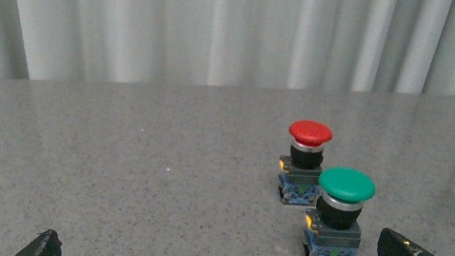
Question: Can I get the width of the green-capped button? A rough figure will do.
Answer: 37 mm.

